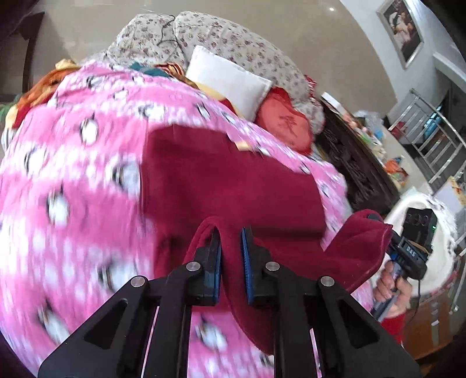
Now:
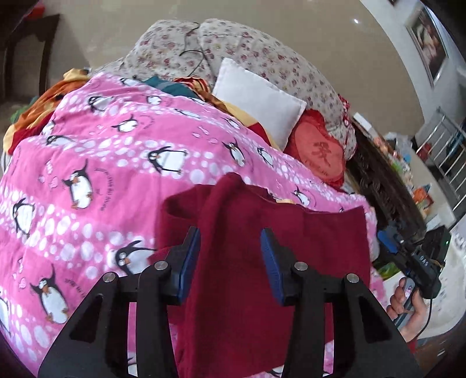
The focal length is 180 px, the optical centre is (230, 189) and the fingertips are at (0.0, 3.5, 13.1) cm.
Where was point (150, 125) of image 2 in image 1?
[138, 92]
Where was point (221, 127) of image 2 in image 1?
[192, 95]
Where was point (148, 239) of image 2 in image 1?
[139, 154]
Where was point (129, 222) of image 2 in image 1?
[125, 145]
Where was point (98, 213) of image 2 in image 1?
[102, 143]
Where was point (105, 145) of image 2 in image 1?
[105, 106]
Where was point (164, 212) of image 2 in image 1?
[151, 139]
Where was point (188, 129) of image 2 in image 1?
[166, 95]
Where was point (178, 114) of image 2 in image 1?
[158, 86]
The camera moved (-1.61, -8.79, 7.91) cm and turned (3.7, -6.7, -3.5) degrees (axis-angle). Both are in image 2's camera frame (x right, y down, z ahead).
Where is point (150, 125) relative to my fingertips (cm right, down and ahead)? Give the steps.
In image 1: (138, 92)
Lens distortion: too large to triangulate
Depth ≈ 24.0 cm
Right of the camera ≈ -12.0 cm
Down from the camera ≈ -9.8 cm
From the fingertips = (right, down, depth) - fingertips = (-12.0, -9.8, 24.0) - (0.0, 3.5, 13.1) = (-12.0, -13.3, 10.9) cm
Is that point where the fingertips would close? no
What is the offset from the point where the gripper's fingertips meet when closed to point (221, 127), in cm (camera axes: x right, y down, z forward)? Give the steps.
In image 1: (192, 95)
Lens distortion: too large to triangulate
Depth ≈ 31.1 cm
Right of the camera ≈ -1.6 cm
Down from the camera ≈ -11.2 cm
From the fingertips = (right, down, depth) - fingertips = (-1.6, -11.2, 31.1) - (0.0, 3.5, 13.1) = (-1.6, -14.7, 18.0) cm
Is that point where the fingertips would close? no
